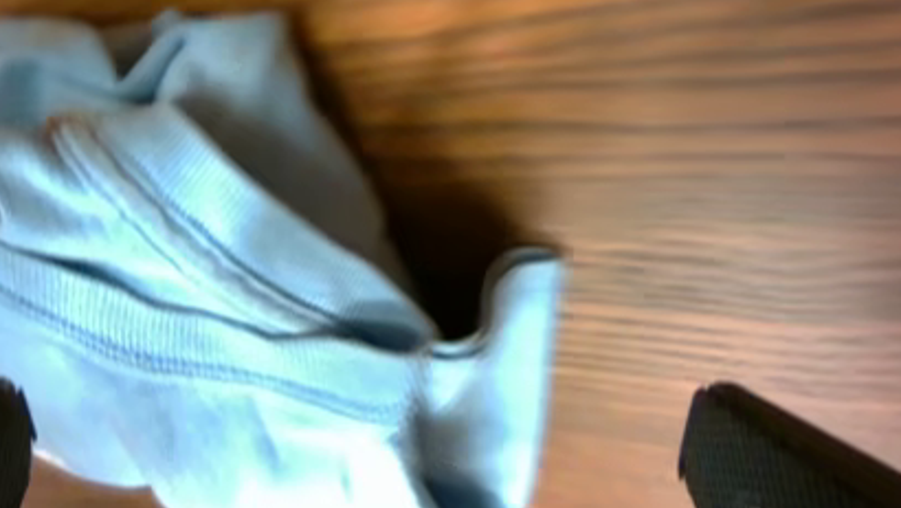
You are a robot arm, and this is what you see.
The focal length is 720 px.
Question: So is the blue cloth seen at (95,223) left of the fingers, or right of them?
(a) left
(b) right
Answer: a

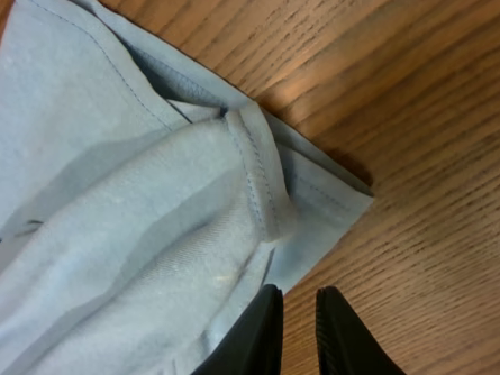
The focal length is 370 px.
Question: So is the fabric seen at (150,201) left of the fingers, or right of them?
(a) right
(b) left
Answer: b

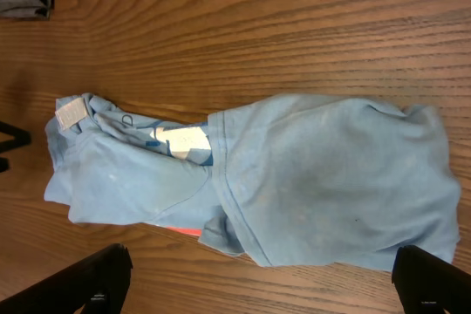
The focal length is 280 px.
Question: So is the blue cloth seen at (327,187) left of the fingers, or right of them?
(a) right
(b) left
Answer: a

